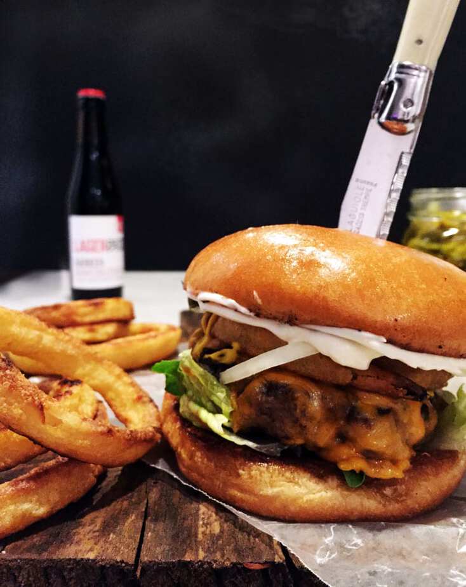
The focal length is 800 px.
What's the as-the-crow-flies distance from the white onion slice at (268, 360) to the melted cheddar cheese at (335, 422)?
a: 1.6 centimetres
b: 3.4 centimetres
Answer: b
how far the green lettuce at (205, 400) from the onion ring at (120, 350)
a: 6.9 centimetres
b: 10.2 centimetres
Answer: b
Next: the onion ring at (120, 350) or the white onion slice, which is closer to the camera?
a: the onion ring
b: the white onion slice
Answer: b
